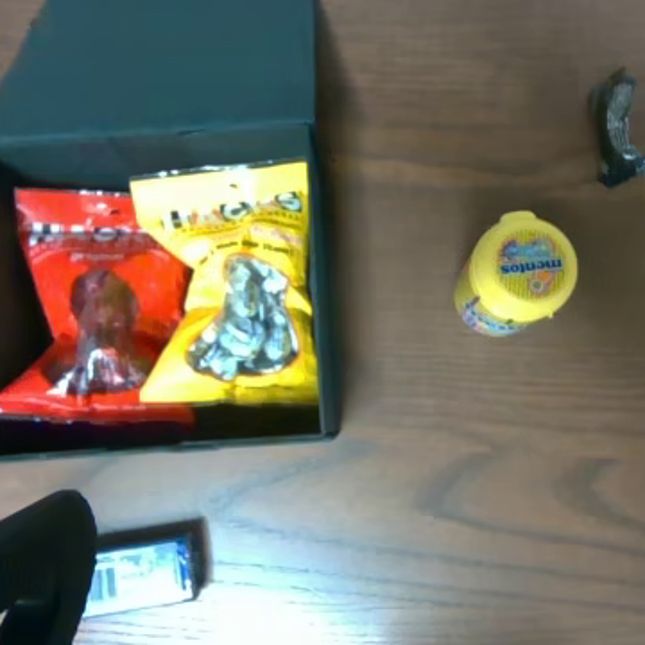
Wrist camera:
Which side of the red packet @ (111,280) is its far side from the gripper, right or left, as the camera sees it?
left
Suppose the right side of the image were blacked out. Would the red packet @ (111,280) be hidden?
no
To bring the yellow-lidded tub @ (522,269) to the middle of the view, should the image content be dragged left or right?
left
